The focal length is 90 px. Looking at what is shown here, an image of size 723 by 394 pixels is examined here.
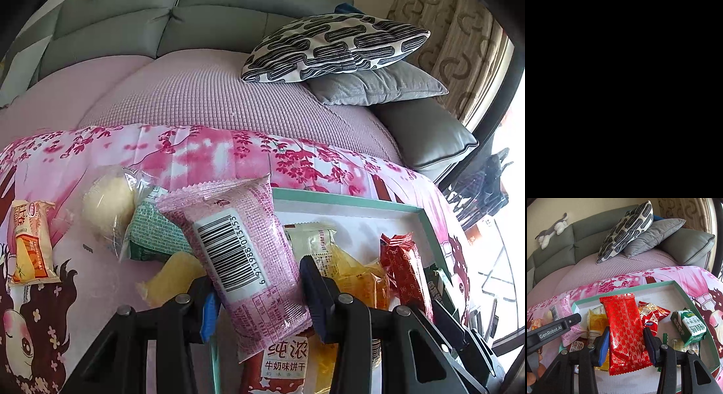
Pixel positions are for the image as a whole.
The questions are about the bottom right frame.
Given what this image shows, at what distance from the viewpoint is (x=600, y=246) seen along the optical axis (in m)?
0.769

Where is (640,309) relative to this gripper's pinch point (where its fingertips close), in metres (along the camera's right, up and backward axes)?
(0.022, 0.025, -0.031)

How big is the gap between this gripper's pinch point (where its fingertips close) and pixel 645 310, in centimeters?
4.8

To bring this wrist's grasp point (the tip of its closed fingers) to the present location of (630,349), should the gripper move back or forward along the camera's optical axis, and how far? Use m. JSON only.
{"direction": "back", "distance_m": 0.028}

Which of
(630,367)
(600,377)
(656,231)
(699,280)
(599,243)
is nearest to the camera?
(630,367)

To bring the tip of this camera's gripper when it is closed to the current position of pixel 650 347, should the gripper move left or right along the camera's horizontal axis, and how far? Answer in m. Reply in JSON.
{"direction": "right", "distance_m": 0.022}

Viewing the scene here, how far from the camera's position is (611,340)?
0.331 ft

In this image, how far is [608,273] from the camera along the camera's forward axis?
1.253 feet

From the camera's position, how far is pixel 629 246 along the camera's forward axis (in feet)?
1.401

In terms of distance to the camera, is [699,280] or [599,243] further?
[599,243]

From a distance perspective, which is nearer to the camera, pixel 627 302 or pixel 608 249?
pixel 627 302

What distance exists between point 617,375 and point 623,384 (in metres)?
0.020

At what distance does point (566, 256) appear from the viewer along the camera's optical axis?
78.7 centimetres

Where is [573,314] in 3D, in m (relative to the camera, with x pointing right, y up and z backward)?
(-0.093, -0.032, -0.148)

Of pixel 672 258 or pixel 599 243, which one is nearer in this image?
pixel 672 258

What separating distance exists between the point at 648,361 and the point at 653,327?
5.7 cm

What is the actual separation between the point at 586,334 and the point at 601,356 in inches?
4.39

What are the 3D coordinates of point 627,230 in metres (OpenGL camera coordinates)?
(0.008, 0.302, -0.353)

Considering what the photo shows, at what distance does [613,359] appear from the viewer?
8.9 centimetres

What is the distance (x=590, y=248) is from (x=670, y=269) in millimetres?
772

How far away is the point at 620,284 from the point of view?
0.960ft

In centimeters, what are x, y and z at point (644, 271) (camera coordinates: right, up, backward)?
(7.1, 9.3, -33.4)

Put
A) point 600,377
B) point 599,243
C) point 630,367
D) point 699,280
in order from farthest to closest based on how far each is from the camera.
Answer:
point 599,243, point 699,280, point 600,377, point 630,367

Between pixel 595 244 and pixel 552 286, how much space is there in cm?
53.8

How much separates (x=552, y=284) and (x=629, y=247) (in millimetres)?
616

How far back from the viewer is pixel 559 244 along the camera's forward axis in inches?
29.42

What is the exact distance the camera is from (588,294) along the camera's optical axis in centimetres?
29.8
